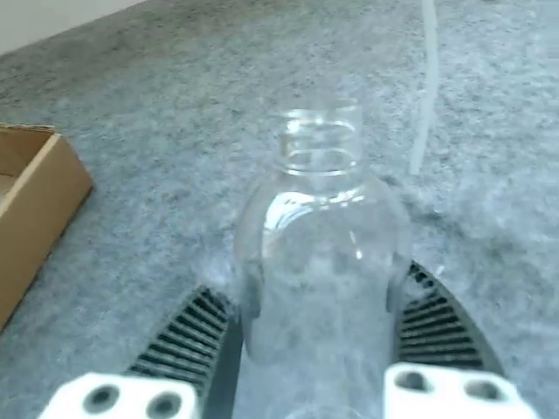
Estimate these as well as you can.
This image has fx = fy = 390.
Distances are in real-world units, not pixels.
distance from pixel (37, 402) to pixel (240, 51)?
Around 10.4 inches
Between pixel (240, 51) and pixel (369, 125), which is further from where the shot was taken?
Pixel (240, 51)
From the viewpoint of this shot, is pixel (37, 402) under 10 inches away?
Yes
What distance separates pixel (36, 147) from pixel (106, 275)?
Around 3.4 inches
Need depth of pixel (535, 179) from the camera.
Around 8.2 inches
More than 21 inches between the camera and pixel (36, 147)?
No
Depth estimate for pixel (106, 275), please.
Around 7.9 inches
